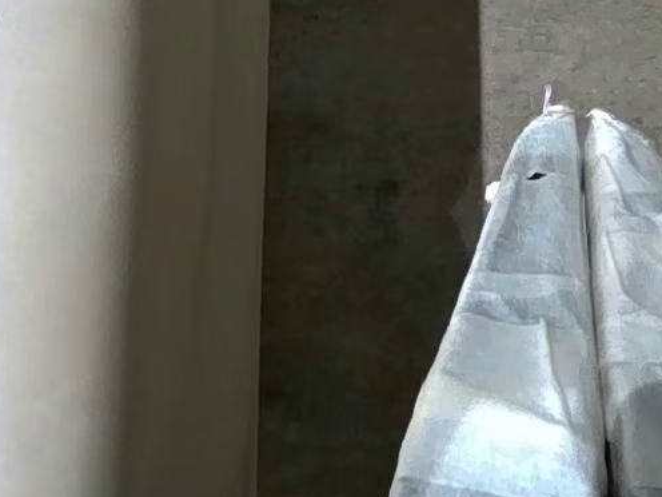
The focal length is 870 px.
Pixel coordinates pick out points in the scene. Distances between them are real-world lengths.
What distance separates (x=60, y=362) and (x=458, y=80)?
47.1 centimetres

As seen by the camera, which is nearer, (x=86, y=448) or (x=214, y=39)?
(x=86, y=448)

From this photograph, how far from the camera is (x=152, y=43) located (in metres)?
0.246

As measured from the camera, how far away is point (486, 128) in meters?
0.635

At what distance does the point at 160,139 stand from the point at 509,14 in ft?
1.497

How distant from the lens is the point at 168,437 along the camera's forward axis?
28.2cm

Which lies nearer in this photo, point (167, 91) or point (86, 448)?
point (86, 448)

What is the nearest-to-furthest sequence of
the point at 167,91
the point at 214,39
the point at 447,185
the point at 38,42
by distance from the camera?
the point at 38,42
the point at 167,91
the point at 214,39
the point at 447,185

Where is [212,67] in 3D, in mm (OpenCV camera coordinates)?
(-40, -63, 311)

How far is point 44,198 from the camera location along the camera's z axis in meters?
0.227

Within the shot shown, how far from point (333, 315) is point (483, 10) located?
0.257 m

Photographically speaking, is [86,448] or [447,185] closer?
[86,448]

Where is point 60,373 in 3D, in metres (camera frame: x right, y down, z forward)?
(-0.063, 0.030, 0.227)

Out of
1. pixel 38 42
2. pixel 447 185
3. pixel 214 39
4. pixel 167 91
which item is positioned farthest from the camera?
pixel 447 185

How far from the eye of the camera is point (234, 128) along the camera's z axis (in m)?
0.386

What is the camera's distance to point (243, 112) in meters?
0.414

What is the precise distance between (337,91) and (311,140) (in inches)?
1.65

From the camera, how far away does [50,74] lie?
0.228 meters

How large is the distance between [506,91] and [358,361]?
0.227m

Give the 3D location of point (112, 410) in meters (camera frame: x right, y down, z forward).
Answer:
(-0.053, 0.040, 0.234)

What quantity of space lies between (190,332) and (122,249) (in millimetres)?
68

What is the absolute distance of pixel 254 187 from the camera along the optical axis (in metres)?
0.461

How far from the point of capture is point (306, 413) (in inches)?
24.96
